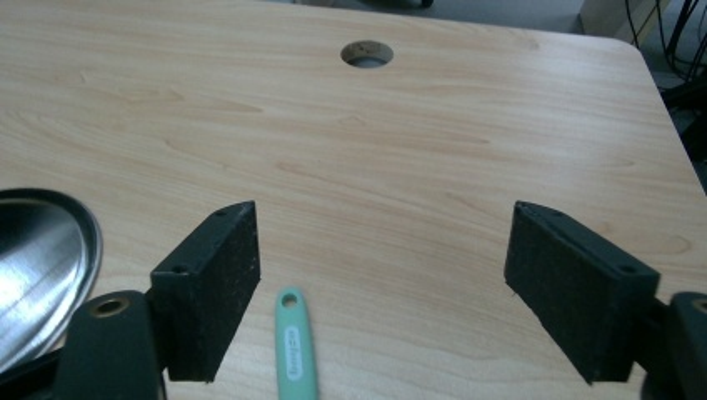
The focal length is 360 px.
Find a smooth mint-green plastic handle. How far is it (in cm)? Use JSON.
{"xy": [292, 334], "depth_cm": 16.9}
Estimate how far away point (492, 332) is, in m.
0.18
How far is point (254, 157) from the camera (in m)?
0.26
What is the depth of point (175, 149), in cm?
26.4
